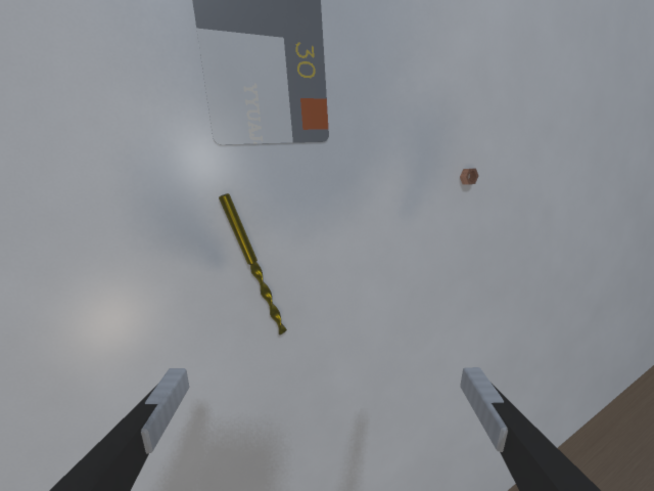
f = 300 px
Fingertips: closer than 27 centimetres to the nut?
Options: Yes | No
Yes
What move in the plane normal to the approach direction makes the tool tip face the card head-on?
Options: left 2.6 centimetres, up 9.9 centimetres | right 2.6 centimetres, down 9.9 centimetres | right 2.6 centimetres, up 9.9 centimetres | left 2.6 centimetres, down 9.9 centimetres
left 2.6 centimetres, up 9.9 centimetres
How far ahead of your fingertips is pixel (307, 77), counting only the way the gripper faces?
Options: 4.4 centimetres | 8.0 centimetres | 2.4 centimetres
8.0 centimetres
If the end effector should aim straight at the drill bit, what in-plane move is needed?
Options: left 3.5 centimetres, up 1.9 centimetres | right 3.5 centimetres, up 1.9 centimetres
left 3.5 centimetres, up 1.9 centimetres
Find the depth of the drill bit.
Options: 13.9 centimetres | 9.1 centimetres
13.9 centimetres
Tell me how much farther the gripper must advance to line up with pixel (144, 83).
Options: 5.4 centimetres | 2.6 centimetres
5.4 centimetres
Find the depth of pixel (348, 287).
Options: 17.0 centimetres | 11.1 centimetres | 7.3 centimetres
17.0 centimetres
Given the gripper's current pointing direction, how far ahead of the fingertips is the card?
Options: 7.2 centimetres | 13.9 centimetres
7.2 centimetres
